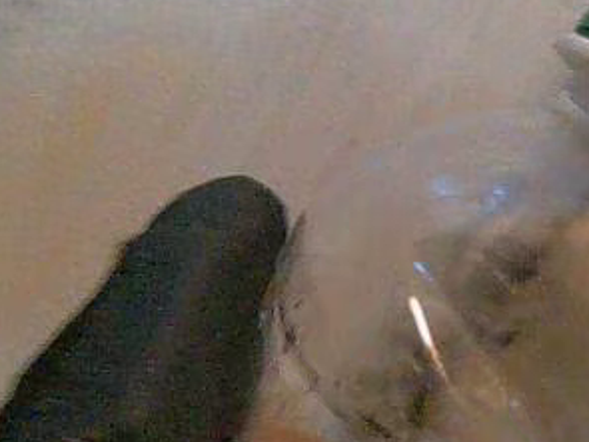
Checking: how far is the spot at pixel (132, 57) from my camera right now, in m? The distance from the camera to the spot at pixel (132, 57) is 0.216 meters.
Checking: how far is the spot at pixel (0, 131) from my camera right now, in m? The distance from the camera to the spot at pixel (0, 131) is 0.214 meters.
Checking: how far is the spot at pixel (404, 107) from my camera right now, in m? The distance from the camera to the spot at pixel (404, 107) is 0.311 meters.
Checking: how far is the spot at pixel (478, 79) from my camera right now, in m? The distance from the camera to the spot at pixel (478, 79) is 0.324 meters.
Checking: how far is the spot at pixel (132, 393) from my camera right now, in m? The distance from the camera to the spot at pixel (132, 393) is 0.066 meters.
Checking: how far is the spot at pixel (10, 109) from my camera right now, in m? The distance from the camera to the spot at pixel (10, 109) is 0.210 meters.
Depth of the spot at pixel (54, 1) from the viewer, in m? The spot at pixel (54, 1) appears at a camera distance of 0.191 meters.
